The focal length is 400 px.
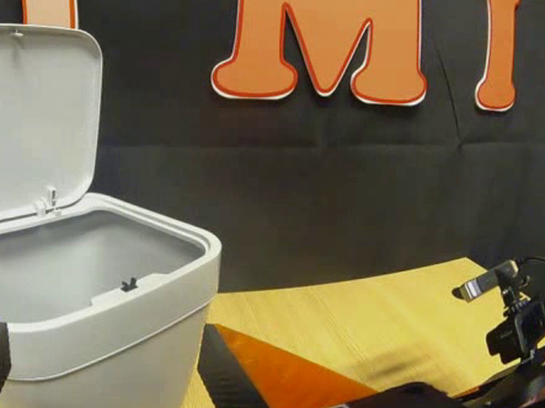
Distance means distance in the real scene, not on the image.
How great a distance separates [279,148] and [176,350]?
0.389 m

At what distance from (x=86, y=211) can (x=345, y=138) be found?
1.394ft

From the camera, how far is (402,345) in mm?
641

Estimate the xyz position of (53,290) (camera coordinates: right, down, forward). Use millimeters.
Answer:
(-265, 136, 437)

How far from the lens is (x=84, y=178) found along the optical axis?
1.397 ft

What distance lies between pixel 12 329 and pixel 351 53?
22.64 inches

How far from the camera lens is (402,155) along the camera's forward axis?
2.317ft

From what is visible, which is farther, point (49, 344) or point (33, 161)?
point (33, 161)

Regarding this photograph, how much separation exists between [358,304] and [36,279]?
23.19 inches

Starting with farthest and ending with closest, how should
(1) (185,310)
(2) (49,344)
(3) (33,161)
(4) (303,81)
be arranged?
1. (4) (303,81)
2. (3) (33,161)
3. (1) (185,310)
4. (2) (49,344)

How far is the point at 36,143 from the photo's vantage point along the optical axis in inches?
13.66

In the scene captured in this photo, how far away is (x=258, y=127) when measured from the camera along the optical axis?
58.3cm

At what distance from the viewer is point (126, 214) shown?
414 millimetres

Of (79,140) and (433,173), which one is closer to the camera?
(79,140)

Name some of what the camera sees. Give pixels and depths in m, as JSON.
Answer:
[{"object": "wooden bench", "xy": [359, 323], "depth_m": 0.700}, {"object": "garbage bin", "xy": [84, 347], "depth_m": 0.222}]

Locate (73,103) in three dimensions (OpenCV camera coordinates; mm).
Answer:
(-211, -123, 372)

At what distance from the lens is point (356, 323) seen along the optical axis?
69.9 cm

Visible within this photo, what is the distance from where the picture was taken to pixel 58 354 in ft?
0.672
